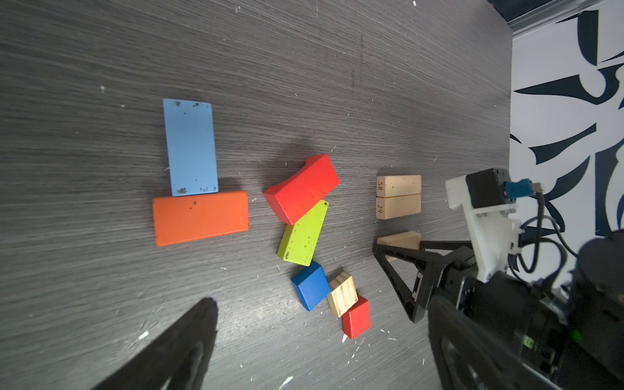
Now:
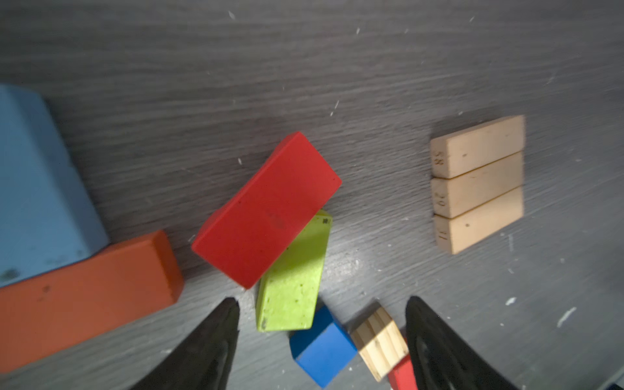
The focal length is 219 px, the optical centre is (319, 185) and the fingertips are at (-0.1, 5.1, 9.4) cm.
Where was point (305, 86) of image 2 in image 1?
[322, 134]
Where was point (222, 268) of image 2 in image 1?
[284, 208]
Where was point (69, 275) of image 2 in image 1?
[206, 198]
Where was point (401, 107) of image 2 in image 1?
[364, 155]
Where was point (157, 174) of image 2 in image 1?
[246, 160]
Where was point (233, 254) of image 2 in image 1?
[290, 202]
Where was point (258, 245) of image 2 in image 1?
[301, 201]
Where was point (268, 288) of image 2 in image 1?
[292, 234]
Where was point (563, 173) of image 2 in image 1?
[443, 214]
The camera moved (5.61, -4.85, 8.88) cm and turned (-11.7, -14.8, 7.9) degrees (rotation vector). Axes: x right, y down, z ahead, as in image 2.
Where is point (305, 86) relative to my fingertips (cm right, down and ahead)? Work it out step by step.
Same point in image 1: (322, 134)
Lens distortion: small
Without the rotation = (322, 134) rotated by (11.7, 14.8, -7.9) degrees = (371, 77)
Parallax in x = 371 − 305 = 66 px
Pixels from centre = 371 − 319 = 52 px
Depth = (focal length × move right − pixels from centre × move ahead) / parallax = (219 × 5.61 − 52 × 8.88) / 66 = (1228.59 − 461.76) / 66 = 766.83 / 66 = 11.6 cm
Right of the camera ≈ -0.8 cm
Down from the camera ≈ -4.9 cm
Offset = (right, down, depth) − fingertips = (-0.8, -4.9, 11.6) − (-0.1, 5.1, 9.4) = (-0.7, -10.0, 2.2) cm
Is that point where the fingertips would close? no
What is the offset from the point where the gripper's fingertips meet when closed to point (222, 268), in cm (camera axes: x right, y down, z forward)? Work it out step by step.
Same point in image 1: (284, 208)
Lens distortion: small
Without the rotation = (284, 208) rotated by (11.7, 14.8, -7.9) degrees = (341, 164)
Parallax in x = 341 − 222 = 119 px
Pixels from centre = 341 − 319 = 22 px
Depth = (focal length × move right − pixels from centre × move ahead) / parallax = (219 × 5.61 − 22 × 8.88) / 119 = (1228.59 − 195.36) / 119 = 1033.23 / 119 = 8.7 cm
Right of the camera ≈ -3.9 cm
Down from the camera ≈ 3.1 cm
Offset = (right, down, depth) − fingertips = (-3.9, 3.1, 8.7) − (-0.1, 5.1, 9.4) = (-3.8, -2.0, -0.7) cm
Is that point where the fingertips would close? no
